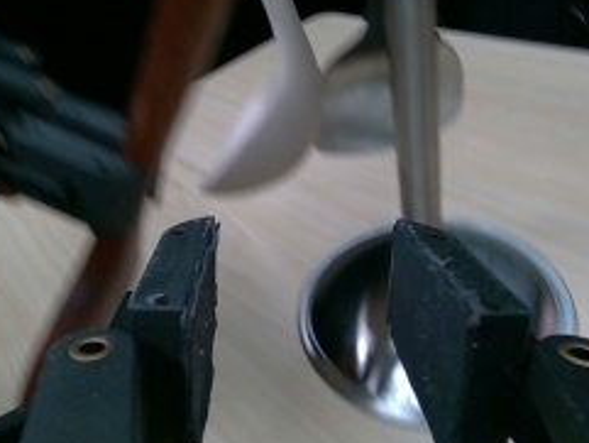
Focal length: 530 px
From where the picture was taken, point (558, 11) is about 128 cm away.
Point (221, 334) and point (404, 424) sit about 12 cm from each other.
Point (221, 334) is at a depth of 32 cm.
From the lens, point (404, 424) is about 26 cm away.
